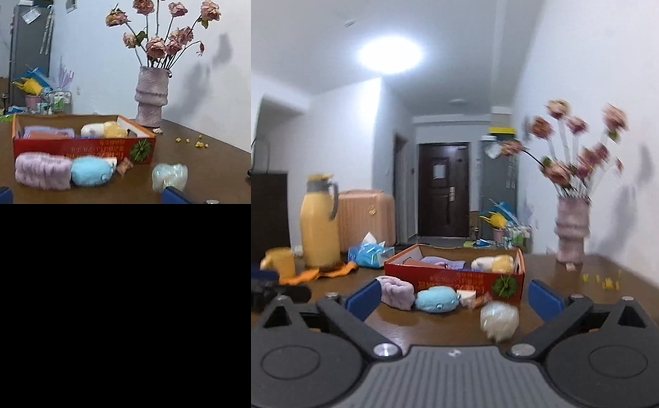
### For the blue plush seen at (92, 175) and point (212, 4), which is farther from the camera?
point (212, 4)

### distance camera point (63, 1)
Answer in millimeters.
2723

### How far does the blue plush seen at (92, 175) sit from the lilac roll seen at (43, 175) (millimeters)?
94

### Which one is closer up, the lilac roll seen at (43, 175) or point (221, 152)?
lilac roll seen at (43, 175)

### how much deeper in the frame is the vase seen at (152, 97) than point (4, 160)
Answer in millimeters.
463

### How far away does point (11, 51) sit from the point where this was shot (millimeters)?
2941

